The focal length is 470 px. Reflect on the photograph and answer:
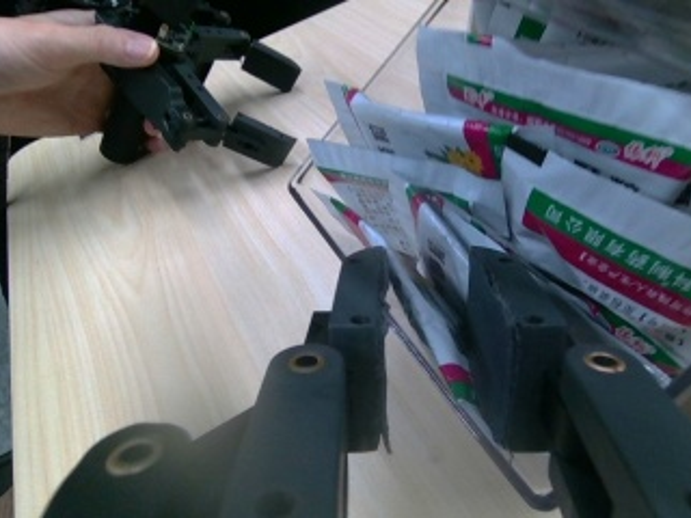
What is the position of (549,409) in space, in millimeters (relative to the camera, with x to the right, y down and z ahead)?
(33, 24, 74)

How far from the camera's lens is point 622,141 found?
0.084 m

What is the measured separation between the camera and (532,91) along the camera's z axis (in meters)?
0.092

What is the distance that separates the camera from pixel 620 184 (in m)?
0.090

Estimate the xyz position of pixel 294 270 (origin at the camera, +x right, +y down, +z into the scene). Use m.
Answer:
(-0.026, 0.006, 0.249)

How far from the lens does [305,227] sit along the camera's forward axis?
0.878 ft

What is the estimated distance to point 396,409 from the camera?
7.36 inches

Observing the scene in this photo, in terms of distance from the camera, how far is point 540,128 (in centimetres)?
9.5

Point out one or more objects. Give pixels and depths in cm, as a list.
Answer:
- sachets (629,240): 9.0 cm

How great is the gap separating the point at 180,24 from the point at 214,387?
219 mm

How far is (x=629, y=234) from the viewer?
8.9 cm

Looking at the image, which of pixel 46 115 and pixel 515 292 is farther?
pixel 46 115

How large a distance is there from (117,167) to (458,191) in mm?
329

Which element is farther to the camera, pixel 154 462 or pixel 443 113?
pixel 443 113

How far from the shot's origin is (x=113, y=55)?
0.264 metres

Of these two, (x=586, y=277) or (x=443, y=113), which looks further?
(x=443, y=113)

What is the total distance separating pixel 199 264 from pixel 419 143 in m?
0.181

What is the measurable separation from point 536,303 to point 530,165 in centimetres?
3.7
